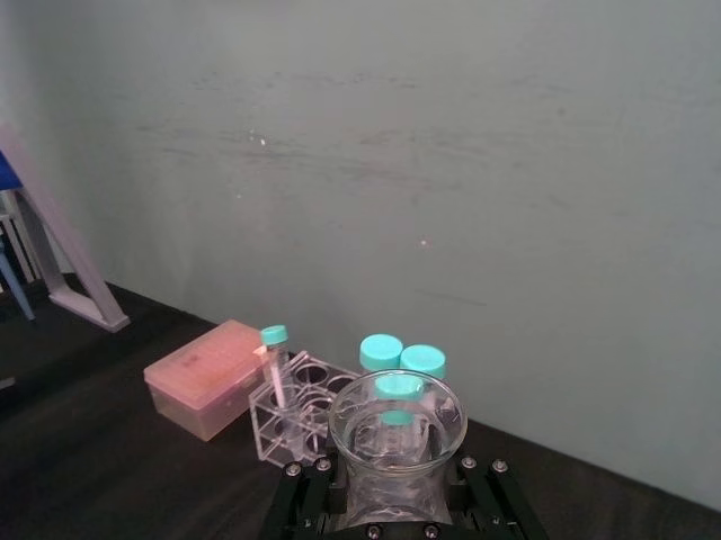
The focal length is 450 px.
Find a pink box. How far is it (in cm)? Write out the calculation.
Location: (201, 385)
Opposite edges: (160, 413), (259, 356)
Size in the image = sqrt((259 - 160)**2 + (413 - 356)**2) = 114 px
Real size ~ 11.6 cm
Depth = focal length * real size / size in the image = 450 * 11.6 / 114 = 45.8 cm
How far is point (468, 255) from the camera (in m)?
0.69
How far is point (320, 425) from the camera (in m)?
0.38
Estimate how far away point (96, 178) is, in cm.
116.7
